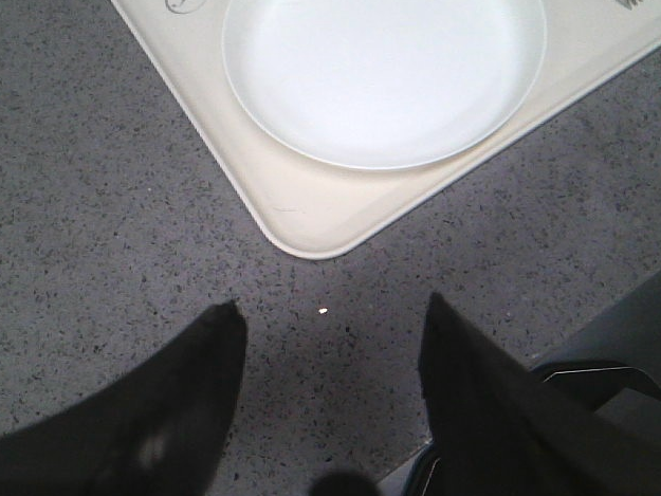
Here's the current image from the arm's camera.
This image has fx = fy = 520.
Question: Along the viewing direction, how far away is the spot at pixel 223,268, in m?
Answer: 0.276 m

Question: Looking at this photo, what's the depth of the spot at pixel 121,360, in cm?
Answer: 26.4 cm

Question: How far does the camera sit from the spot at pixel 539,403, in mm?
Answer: 80 mm

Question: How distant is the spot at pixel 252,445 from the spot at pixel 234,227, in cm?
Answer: 11.0 cm

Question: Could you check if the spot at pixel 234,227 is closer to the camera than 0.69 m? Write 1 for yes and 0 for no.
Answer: 1

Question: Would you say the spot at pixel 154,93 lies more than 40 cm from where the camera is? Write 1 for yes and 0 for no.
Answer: 0

